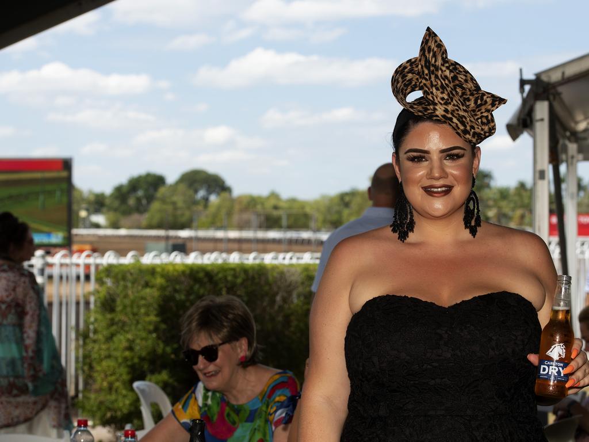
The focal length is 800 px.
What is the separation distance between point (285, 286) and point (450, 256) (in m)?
6.56

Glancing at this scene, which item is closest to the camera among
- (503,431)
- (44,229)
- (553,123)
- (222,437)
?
(503,431)

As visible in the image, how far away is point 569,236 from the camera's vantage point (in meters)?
8.15

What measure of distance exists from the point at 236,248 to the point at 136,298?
36.8 m

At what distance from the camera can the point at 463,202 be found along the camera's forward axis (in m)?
2.19

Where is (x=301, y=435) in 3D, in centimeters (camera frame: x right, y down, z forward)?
(2, 57, 214)

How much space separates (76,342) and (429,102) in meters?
6.12

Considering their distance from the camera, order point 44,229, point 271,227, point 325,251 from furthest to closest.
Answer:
point 271,227 > point 44,229 > point 325,251

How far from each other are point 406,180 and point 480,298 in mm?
377

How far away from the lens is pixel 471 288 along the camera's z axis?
212 cm

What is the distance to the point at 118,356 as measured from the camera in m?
7.18

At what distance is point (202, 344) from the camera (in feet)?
11.1

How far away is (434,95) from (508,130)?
4459mm

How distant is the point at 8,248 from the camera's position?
5160 mm

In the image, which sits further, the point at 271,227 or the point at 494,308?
the point at 271,227

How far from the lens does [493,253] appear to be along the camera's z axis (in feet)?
7.35

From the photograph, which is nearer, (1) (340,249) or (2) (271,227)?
(1) (340,249)

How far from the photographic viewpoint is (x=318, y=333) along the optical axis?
2.18 meters

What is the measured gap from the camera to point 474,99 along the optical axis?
6.98 feet

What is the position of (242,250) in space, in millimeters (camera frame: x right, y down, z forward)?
(-2588, 1444, 39812)

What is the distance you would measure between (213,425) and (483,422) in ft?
5.29

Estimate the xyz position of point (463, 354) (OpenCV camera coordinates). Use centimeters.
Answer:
(42, 33, 200)

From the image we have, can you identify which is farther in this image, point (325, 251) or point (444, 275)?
point (325, 251)
